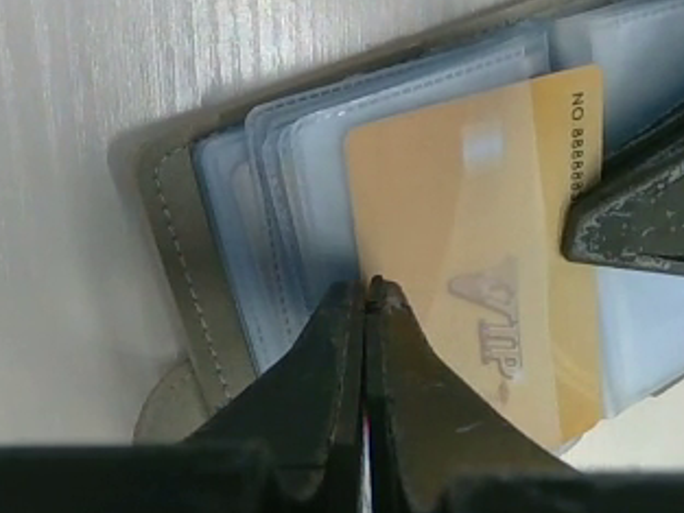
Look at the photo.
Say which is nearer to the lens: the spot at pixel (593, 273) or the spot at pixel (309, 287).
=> The spot at pixel (309, 287)
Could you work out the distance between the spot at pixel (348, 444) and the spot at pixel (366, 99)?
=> 76 millimeters
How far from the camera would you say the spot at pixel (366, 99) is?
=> 143 millimeters
